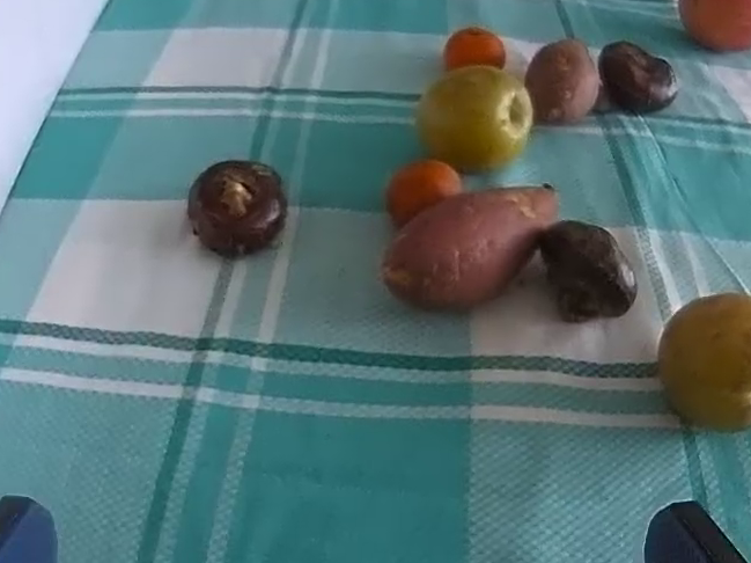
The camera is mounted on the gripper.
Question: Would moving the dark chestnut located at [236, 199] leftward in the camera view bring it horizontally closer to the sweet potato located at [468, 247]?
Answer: no

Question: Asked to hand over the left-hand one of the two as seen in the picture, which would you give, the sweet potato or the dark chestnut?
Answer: the dark chestnut

